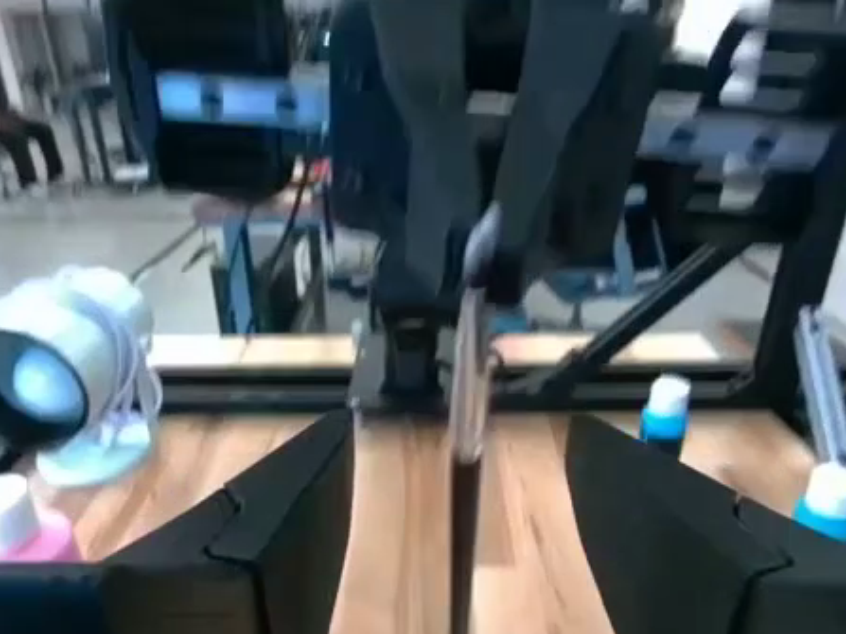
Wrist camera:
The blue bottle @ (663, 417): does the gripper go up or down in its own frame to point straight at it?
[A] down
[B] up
A
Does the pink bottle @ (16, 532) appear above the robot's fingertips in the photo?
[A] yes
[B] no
B
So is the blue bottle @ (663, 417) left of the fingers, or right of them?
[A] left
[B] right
B
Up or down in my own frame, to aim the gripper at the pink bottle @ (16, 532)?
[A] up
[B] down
B
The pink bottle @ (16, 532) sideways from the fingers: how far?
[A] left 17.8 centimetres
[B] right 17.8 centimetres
A
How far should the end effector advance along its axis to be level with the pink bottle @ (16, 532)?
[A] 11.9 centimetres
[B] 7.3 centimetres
A
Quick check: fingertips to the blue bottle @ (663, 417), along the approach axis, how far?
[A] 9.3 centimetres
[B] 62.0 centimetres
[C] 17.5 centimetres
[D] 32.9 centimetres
D
